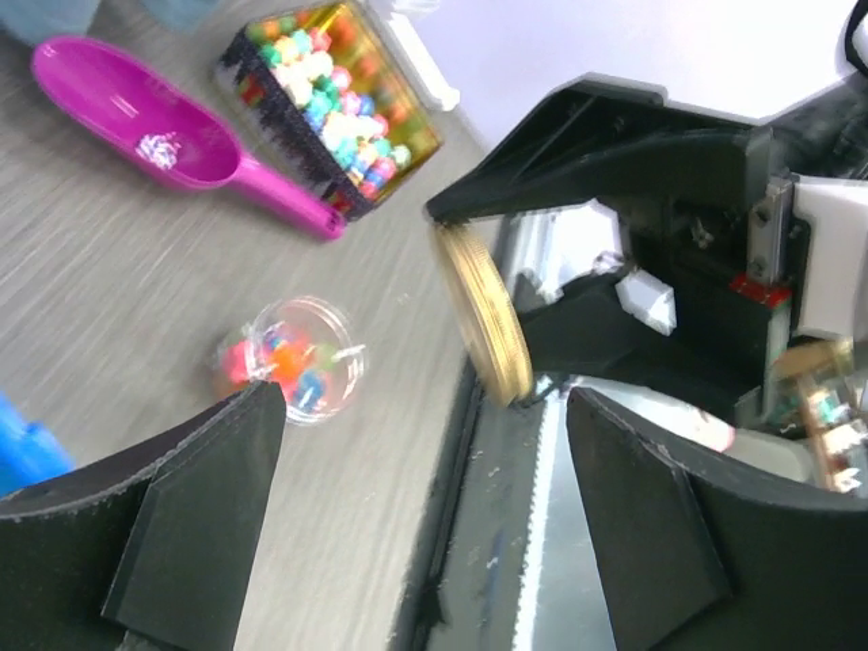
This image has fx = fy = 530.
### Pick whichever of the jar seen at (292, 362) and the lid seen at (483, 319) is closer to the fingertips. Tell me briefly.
Looks like the lid.

